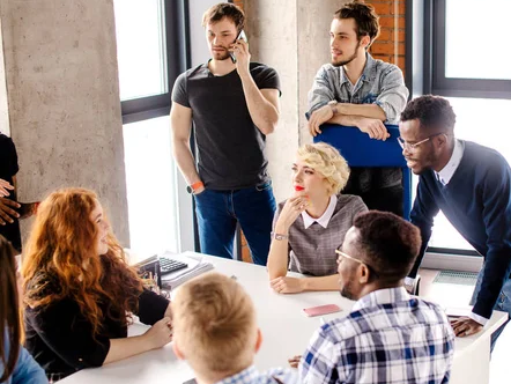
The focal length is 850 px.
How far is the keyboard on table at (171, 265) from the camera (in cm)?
354.7
